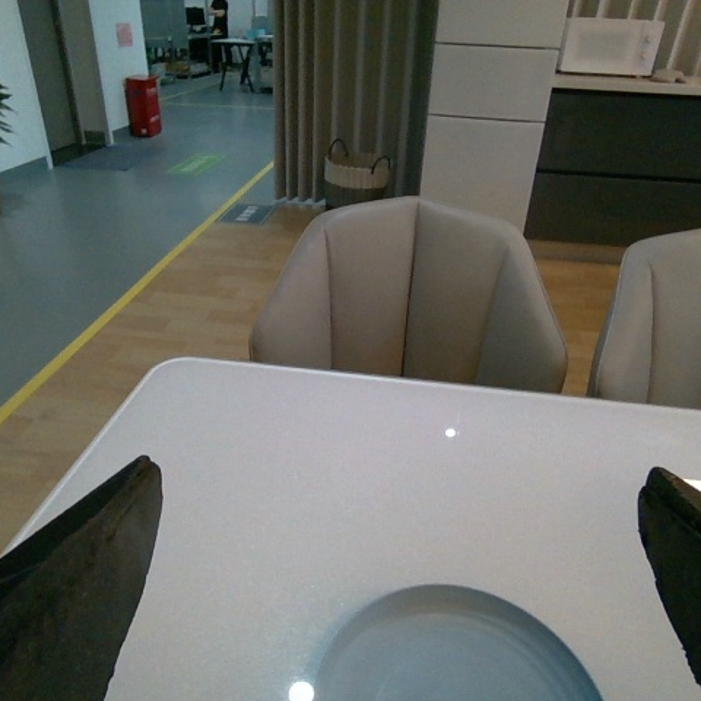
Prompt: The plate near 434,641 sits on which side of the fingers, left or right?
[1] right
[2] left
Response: 1

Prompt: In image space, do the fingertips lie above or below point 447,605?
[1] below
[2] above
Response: 2

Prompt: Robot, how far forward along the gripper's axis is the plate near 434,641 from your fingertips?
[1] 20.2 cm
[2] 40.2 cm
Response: 1

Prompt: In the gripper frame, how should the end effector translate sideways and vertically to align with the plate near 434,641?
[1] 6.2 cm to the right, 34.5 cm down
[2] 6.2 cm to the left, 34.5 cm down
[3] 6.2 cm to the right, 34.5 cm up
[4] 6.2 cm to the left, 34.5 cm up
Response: 1

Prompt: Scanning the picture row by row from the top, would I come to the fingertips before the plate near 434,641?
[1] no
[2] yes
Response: 2

